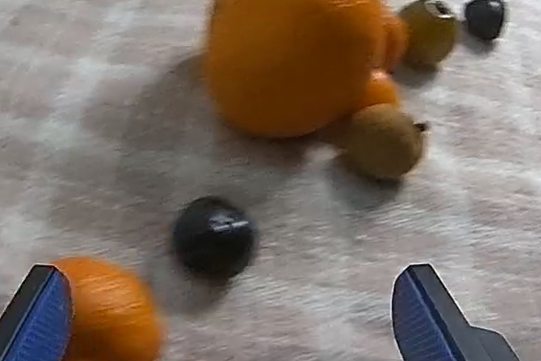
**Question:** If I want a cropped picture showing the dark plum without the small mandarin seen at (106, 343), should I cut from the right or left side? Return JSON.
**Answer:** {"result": "left"}

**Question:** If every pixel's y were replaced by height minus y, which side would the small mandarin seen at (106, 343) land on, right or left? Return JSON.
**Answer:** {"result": "left"}

